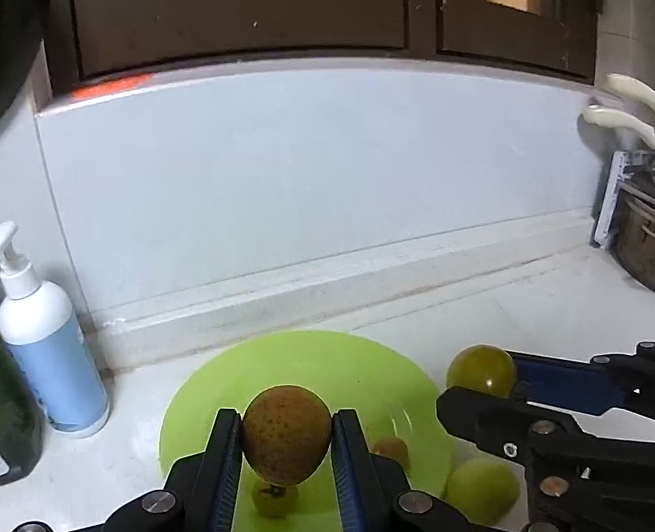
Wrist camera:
The surface at (48, 409) sits deeper in the scene than the brown speckled fruit near (286, 443), by 16.5 centimeters.
Between the surface at (192, 506) and the surface at (551, 155), the lens is nearest to the surface at (192, 506).
Measured point to point, the brown speckled fruit near (286, 443) and the surface at (48, 409) are 27.0 centimeters apart.
Measured point to point, the surface at (122, 485) and the surface at (551, 155) are 61.0 centimeters apart.
The additional distance from the camera to the surface at (122, 485), beyond the surface at (522, 388), is 11.2 centimeters.
The scene depth at the surface at (391, 428) is 31.4 centimeters.
In this image, the depth of the surface at (419, 430) is roughly 30.4 centimeters.
A straight line from the surface at (391, 428) to the surface at (522, 388) would be 18.3 centimeters long.
